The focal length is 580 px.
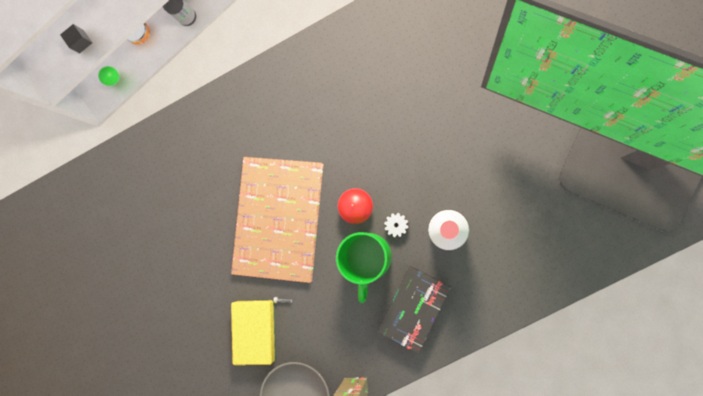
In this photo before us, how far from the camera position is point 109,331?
1.157 meters

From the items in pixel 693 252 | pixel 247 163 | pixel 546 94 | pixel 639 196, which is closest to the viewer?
pixel 546 94

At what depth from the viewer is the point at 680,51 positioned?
1.854ft

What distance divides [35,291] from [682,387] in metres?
1.723

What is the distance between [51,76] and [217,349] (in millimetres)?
1106

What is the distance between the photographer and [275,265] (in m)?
1.104

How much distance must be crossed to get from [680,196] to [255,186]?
76.7 cm

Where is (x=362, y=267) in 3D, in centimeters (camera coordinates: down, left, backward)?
(13.0, -2.0, -109.2)

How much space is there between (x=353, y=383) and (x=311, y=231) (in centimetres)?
28.5

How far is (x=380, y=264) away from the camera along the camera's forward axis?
3.567 feet

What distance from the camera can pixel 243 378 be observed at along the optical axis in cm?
111.2

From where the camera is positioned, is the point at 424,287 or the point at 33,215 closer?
the point at 424,287

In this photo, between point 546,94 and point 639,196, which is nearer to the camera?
point 546,94

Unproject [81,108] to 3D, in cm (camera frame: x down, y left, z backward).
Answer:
(-29.7, 89.9, -194.3)

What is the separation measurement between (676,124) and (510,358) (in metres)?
1.185

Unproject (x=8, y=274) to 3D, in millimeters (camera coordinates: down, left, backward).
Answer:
(157, 705, -1196)

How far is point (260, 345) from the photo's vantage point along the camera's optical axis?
42.48 inches

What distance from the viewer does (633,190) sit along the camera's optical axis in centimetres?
102.8

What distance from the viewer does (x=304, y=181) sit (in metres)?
1.108

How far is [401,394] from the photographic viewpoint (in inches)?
71.09

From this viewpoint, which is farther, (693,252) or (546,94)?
(693,252)

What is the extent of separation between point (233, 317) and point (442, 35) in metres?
0.662

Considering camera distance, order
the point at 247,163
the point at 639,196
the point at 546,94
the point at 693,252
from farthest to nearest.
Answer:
the point at 693,252
the point at 247,163
the point at 639,196
the point at 546,94
